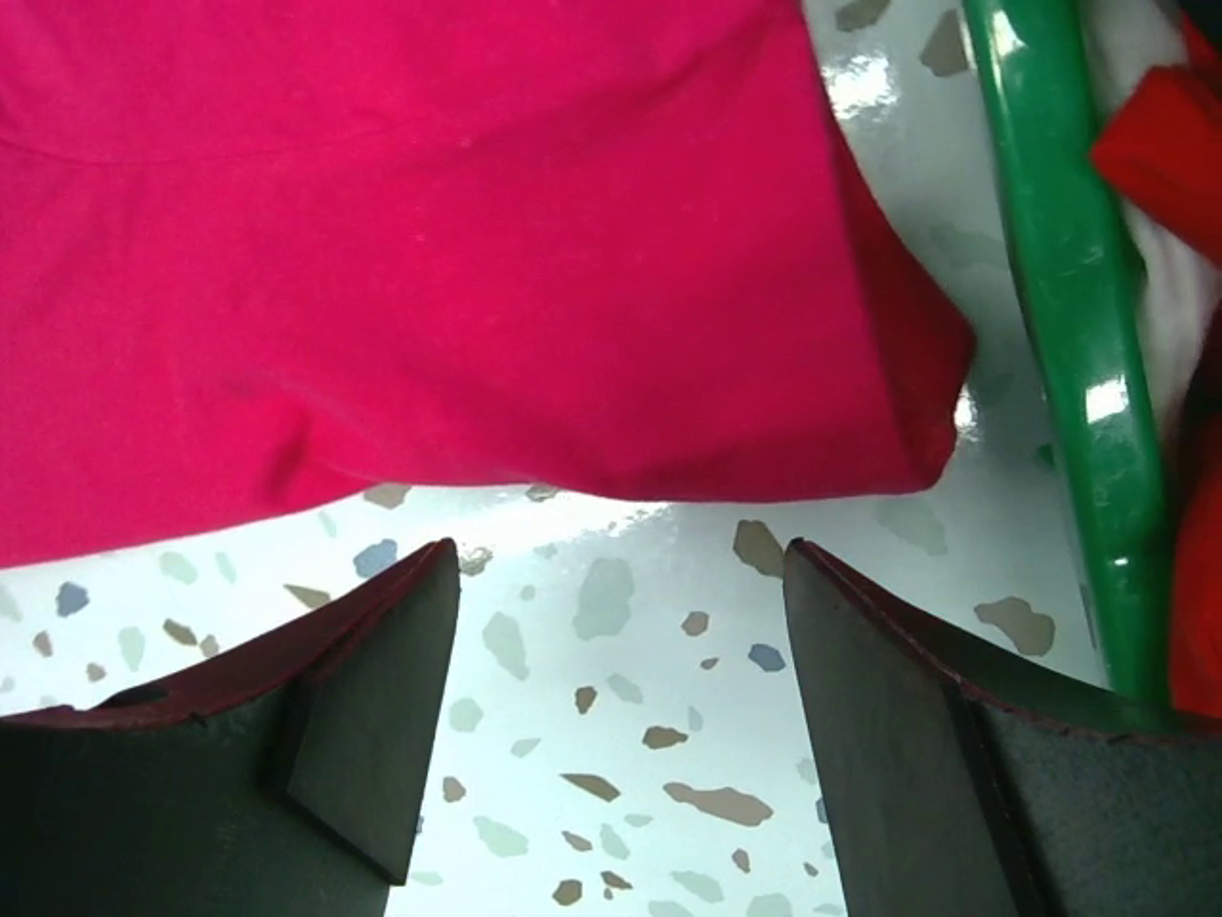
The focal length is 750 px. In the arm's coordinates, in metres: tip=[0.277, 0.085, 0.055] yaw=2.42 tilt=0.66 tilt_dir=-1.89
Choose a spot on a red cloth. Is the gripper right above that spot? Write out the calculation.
Red cloth: at (329, 247)
Going straight down, the gripper lands at: (673, 494)
Gap right in the picture ≈ -0.087 m
Gap up in the picture ≈ 0.062 m
Picture right, in the arm's axes = (cos(yaw), sin(yaw)) = (cos(2.42), sin(2.42)) = (-0.751, 0.661)
Picture up, in the arm's axes = (-sin(yaw), cos(yaw)) = (-0.661, -0.751)
Move = gap right × picture right + gap up × picture up = -0.087 × (-0.751, 0.661) + 0.062 × (-0.661, -0.751) = (0.024, -0.104) m
Target = tip + move = (0.277, 0.085) + (0.024, -0.104) = (0.301, -0.019) m
Distance to move = √(0.024² + (-0.104)²) = 0.107 m
Lined up (within 0.02 m)? 0.107 ≥ 0.02, so no
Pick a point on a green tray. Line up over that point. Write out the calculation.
Green tray: at (1075, 262)
Going straight down, the gripper lands at: (673, 494)
Gap right in the picture ≈ 0.069 m
Gap up in the picture ≈ 0.058 m
Picture right, in the arm's axes = (cos(yaw), sin(yaw)) = (cos(2.42), sin(2.42)) = (-0.751, 0.661)
Picture up, in the arm's axes = (-sin(yaw), cos(yaw)) = (-0.661, -0.751)
Move = gap right × picture right + gap up × picture up = 0.069 × (-0.751, 0.661) + 0.058 × (-0.661, -0.751) = (-0.090, 0.002) m
Target = tip + move = (0.277, 0.085) + (-0.090, 0.002) = (0.187, 0.087) m
Distance to move = √((-0.090)² + 0.002²) = 0.090 m
Lined up to begin with (within 0.02 m)? 0.090 ≥ 0.02, so no
